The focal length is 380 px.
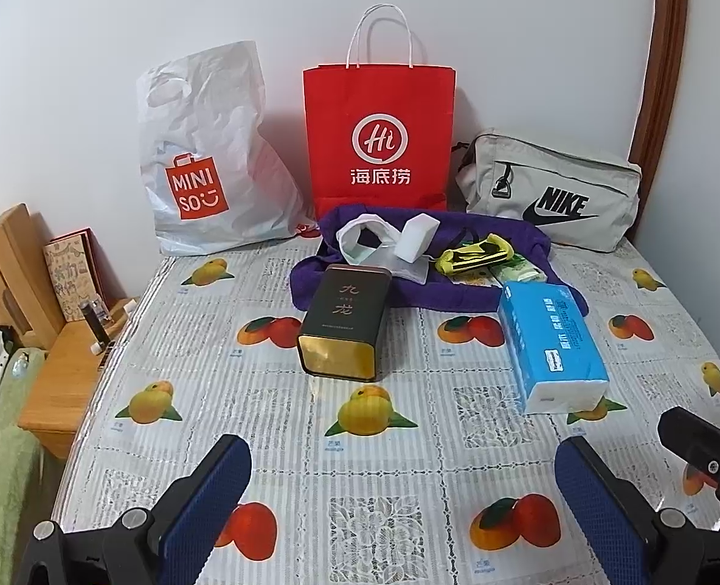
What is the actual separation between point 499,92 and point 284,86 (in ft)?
1.305

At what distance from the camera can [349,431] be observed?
33.6cm

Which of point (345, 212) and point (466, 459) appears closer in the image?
point (466, 459)

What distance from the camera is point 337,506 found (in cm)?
27.6

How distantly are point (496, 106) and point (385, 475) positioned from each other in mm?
664

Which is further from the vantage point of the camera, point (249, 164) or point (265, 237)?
point (265, 237)

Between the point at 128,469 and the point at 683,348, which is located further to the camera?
the point at 683,348

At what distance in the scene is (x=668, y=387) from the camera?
13.44 inches

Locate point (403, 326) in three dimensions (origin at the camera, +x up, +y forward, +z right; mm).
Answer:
(-41, 446, 52)

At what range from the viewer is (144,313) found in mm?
486

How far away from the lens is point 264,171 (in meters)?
0.524

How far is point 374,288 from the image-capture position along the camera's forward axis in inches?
15.99

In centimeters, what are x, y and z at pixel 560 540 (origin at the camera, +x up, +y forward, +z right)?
(-20.7, 22.9, 16.5)

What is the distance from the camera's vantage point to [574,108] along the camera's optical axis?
61.9 cm

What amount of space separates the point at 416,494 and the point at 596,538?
0.244 metres

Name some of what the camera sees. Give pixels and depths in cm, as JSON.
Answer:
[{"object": "purple cloth", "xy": [458, 288], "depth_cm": 44.4}]

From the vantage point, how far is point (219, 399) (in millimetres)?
371

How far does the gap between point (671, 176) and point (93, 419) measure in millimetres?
1100
